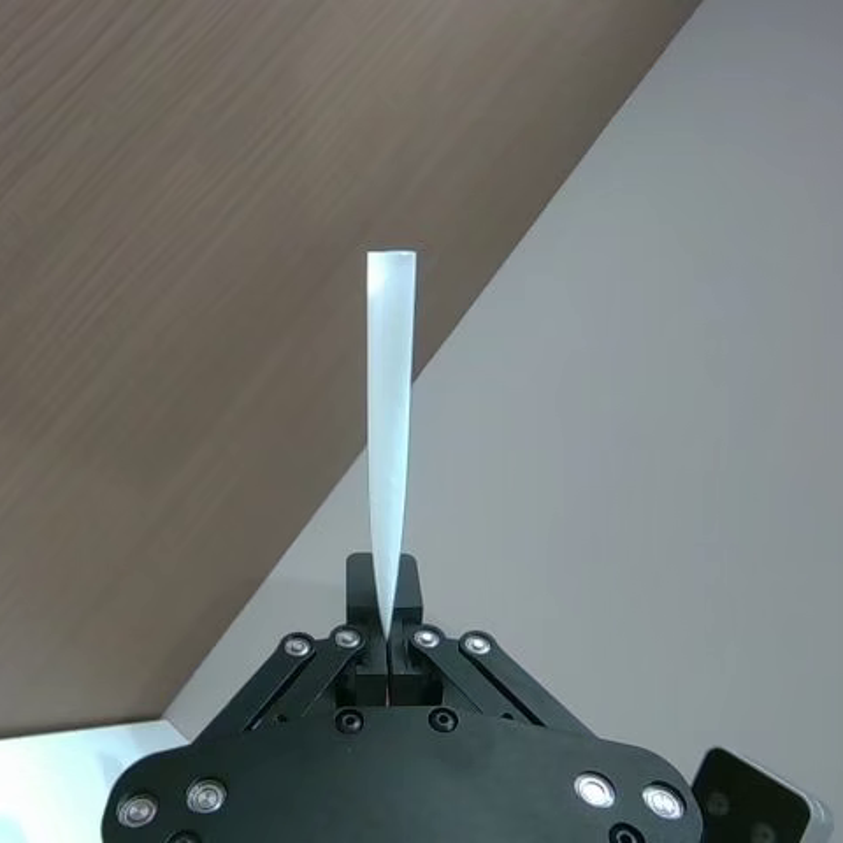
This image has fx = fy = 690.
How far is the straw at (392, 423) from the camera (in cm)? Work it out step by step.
Physical size ≈ 8.0 cm
Endpoints: (392, 252), (392, 608)
Size in pixels = 608 − 252 = 356 px
Depth = focal length × physical size / size in pixels = 690 × 8.0 / 356 = 15.5 cm
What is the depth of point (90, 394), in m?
0.37
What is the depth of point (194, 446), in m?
0.48
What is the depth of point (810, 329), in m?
0.57
